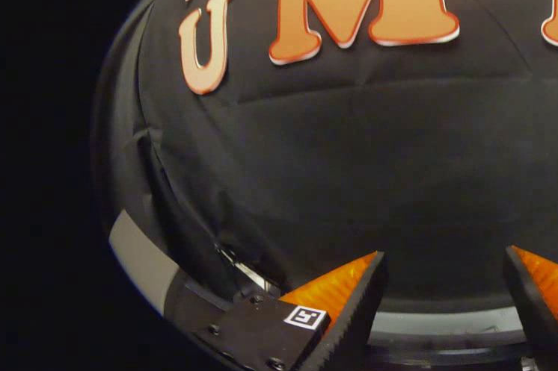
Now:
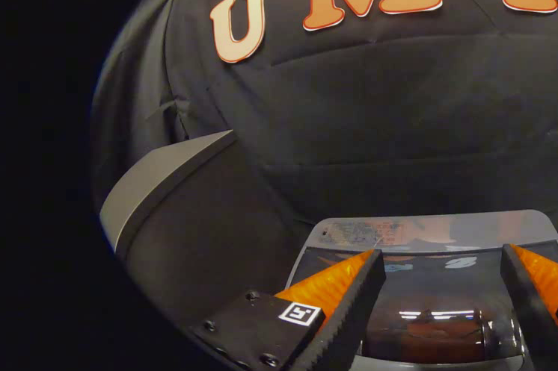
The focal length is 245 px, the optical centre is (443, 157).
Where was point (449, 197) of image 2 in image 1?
[452, 257]
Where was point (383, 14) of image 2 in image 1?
[374, 44]
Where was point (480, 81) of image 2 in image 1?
[501, 141]
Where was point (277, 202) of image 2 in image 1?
[263, 242]
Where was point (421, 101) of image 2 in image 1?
[424, 164]
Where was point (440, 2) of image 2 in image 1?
[456, 29]
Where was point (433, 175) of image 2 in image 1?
[435, 238]
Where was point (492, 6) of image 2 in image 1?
[527, 38]
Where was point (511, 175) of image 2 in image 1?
[522, 236]
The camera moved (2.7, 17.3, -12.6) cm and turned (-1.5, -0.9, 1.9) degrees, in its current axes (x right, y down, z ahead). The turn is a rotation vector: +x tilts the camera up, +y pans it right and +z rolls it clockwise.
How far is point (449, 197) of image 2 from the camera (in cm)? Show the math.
In image 1: (452, 257)
Lens distortion: too large to triangulate
Depth ≈ 82.0 cm
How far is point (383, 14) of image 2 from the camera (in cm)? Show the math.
In image 1: (374, 44)
Lens distortion: too large to triangulate
Depth ≈ 49.2 cm
